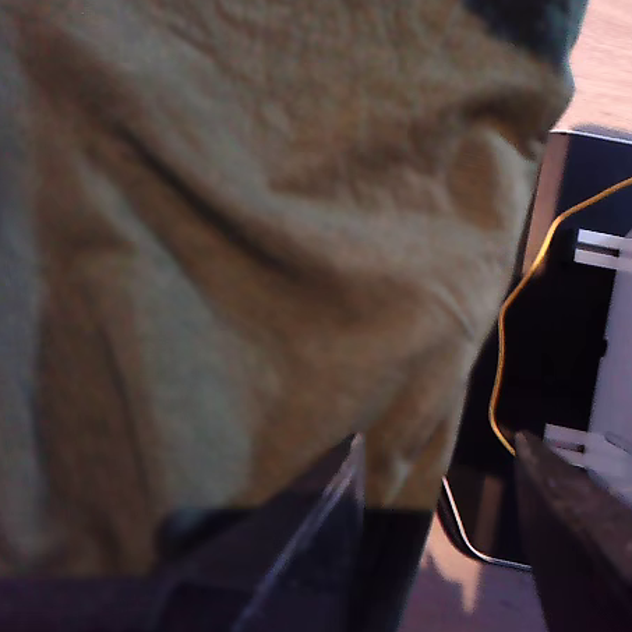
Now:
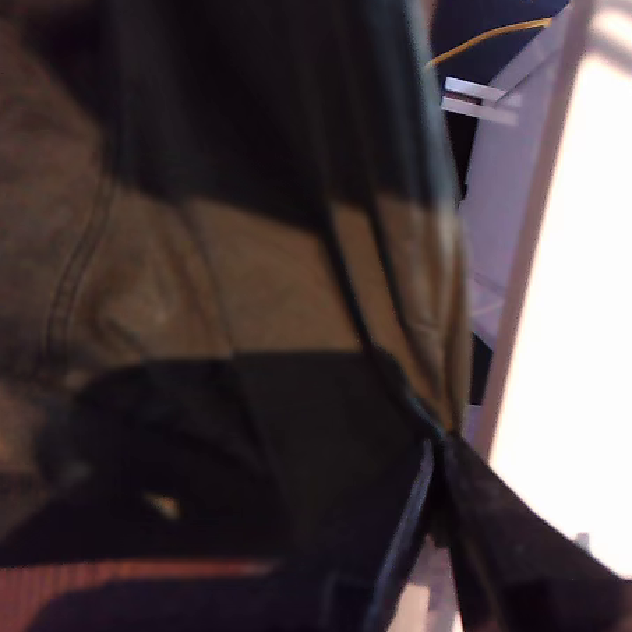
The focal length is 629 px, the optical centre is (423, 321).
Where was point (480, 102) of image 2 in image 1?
[618, 253]
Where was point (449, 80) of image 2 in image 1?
[582, 232]
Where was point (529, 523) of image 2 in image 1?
on the gripper
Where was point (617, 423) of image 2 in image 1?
out of view
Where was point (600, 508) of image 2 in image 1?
out of view
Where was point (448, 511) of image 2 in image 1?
on the gripper
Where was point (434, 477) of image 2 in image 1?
on the gripper
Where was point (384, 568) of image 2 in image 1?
on the gripper
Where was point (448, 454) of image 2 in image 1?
on the gripper
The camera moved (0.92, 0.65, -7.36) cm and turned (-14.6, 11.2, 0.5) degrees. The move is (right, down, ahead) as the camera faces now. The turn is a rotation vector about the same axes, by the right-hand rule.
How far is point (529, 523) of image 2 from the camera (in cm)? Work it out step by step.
In image 1: it moves with the camera, so can't triangulate
Depth by eye ~ 9.2 cm
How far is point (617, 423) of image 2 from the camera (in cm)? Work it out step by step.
In image 1: out of view, so can't triangulate
Depth by eye ~ 23.4 cm
